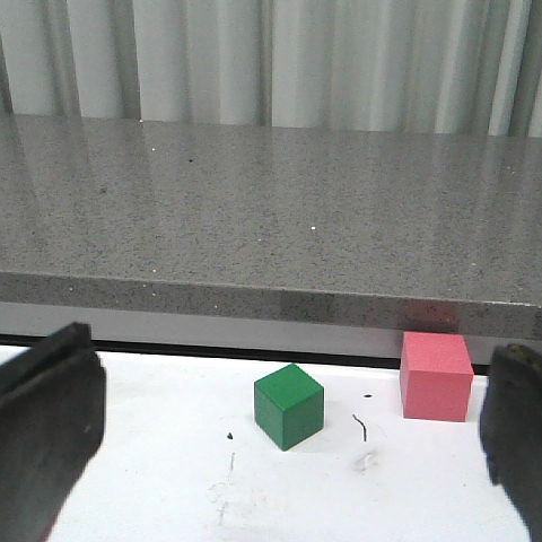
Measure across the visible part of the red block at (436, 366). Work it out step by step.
Actual span ≈ 8.3 cm
Edges: (433, 419), (439, 334)
Span in the image = √((439 − 433)² + (419 − 334)²) = 85 px
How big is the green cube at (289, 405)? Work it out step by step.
Actual span ≈ 6.6 cm
Edges: (271, 373), (308, 436)
Span in the image = √((308 − 271)² + (436 − 373)²) = 73 px
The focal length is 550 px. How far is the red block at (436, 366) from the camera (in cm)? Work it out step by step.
Distance = focal length × actual span / span in the image = 550 × 8.3 / 85 = 53.7 cm
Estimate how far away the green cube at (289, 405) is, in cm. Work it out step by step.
Distance = focal length × actual span / span in the image = 550 × 6.6 / 73 = 49.7 cm
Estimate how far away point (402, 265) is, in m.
0.627
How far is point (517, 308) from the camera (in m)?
0.561
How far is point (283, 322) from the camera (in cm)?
60.2
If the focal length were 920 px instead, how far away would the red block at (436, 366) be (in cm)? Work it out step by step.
Distance = focal length × actual span / span in the image = 920 × 8.3 / 85 = 89.8 cm
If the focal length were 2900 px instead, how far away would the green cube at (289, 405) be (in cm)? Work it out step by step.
Distance = focal length × actual span / span in the image = 2900 × 6.6 / 73 = 262.2 cm
